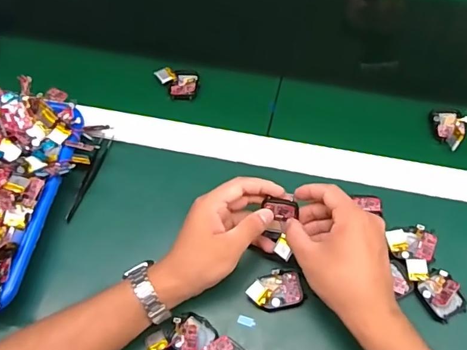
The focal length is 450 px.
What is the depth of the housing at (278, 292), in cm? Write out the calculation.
Opposite edges: (245, 292), (303, 292)
Physical span parallel to the image plane ≈ 5.9 cm
Span in pixels = 303 − 245 = 58 px
Distance = focal length × physical span / span in pixels = 450 × 5.9 / 58 = 45.8 cm
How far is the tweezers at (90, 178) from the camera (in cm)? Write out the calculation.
Opposite edges: (103, 136), (67, 223)
Physical span parallel to the image plane ≈ 10.9 cm
Span in pixels = √((103 − 67)² + (223 − 136)²) = 94 px
Distance = focal length × physical span / span in pixels = 450 × 10.9 / 94 = 52.2 cm
